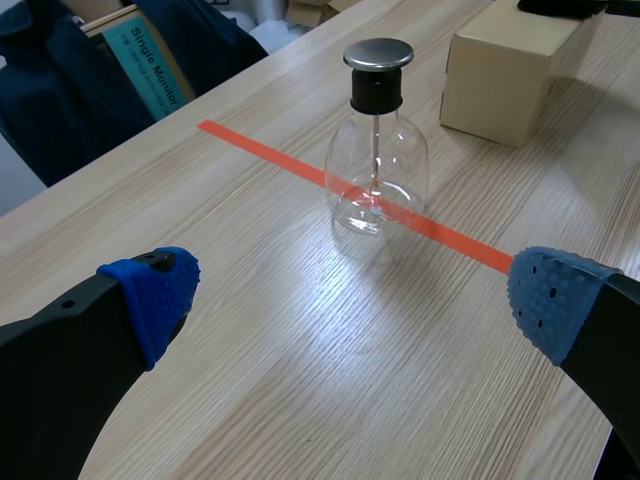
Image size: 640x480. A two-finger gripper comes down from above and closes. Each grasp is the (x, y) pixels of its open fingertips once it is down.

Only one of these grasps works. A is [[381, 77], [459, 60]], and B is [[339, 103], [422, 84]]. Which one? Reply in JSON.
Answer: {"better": "B", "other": "finger_hits_object"}

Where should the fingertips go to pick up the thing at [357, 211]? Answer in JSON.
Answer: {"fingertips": [[333, 85], [417, 106]]}

